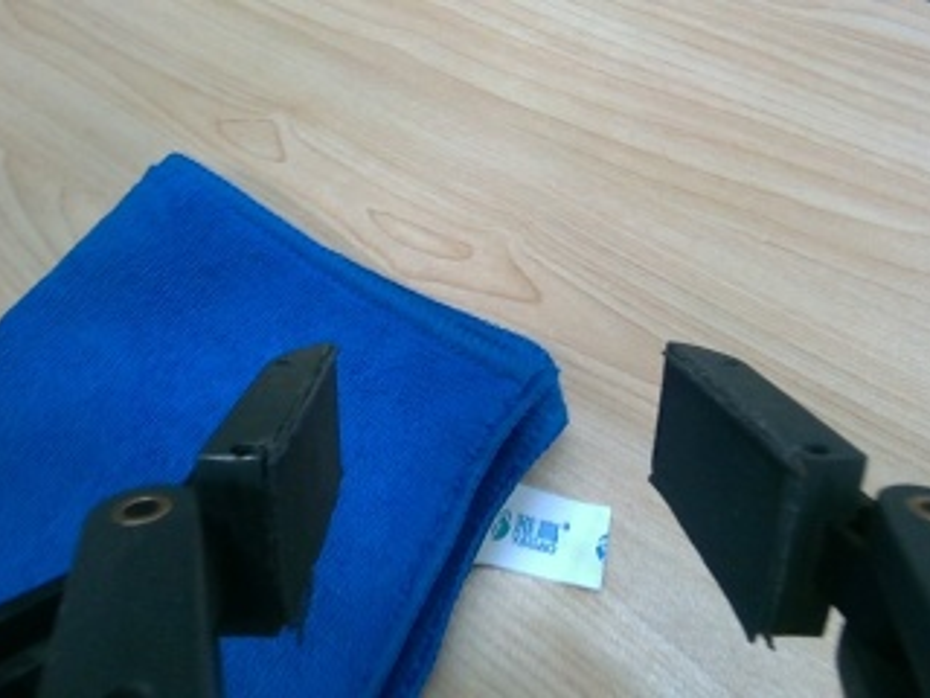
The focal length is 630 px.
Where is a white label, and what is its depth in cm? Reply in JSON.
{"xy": [542, 539], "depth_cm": 15.5}
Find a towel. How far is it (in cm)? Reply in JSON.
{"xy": [120, 364], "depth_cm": 17.7}
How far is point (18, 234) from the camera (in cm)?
20.3
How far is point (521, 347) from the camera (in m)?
0.168
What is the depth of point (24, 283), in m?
0.195
